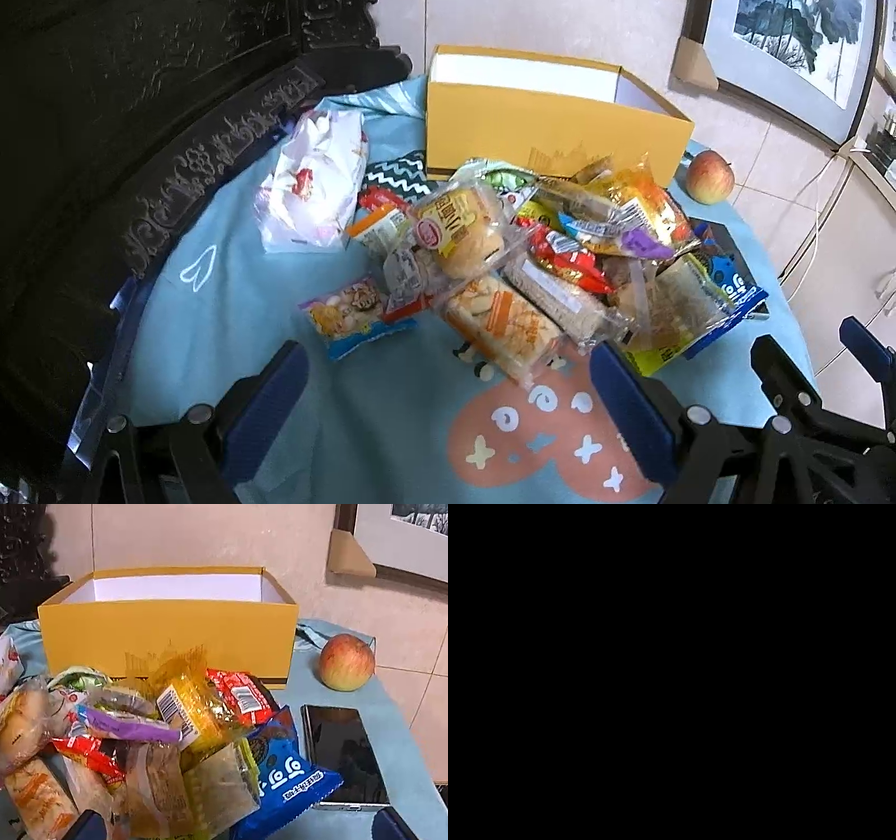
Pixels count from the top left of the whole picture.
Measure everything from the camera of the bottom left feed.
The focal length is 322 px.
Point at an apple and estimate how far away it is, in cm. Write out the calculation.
Position in the image: (348, 663)
Opposite edges: (323, 647), (367, 682)
Apparent size = sqrt((367 - 323)^2 + (682 - 647)^2) = 56 px
Real size ≈ 7.6 cm
Distance = focal length * real size / apparent size = 322 * 7.6 / 56 = 43.7 cm
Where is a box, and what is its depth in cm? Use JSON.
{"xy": [166, 634], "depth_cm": 36.5}
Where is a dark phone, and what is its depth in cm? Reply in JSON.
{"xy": [342, 755], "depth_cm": 31.7}
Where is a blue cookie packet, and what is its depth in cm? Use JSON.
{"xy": [280, 775], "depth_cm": 22.8}
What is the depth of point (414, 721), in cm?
79.7
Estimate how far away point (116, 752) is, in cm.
24.0
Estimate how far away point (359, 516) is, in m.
0.469
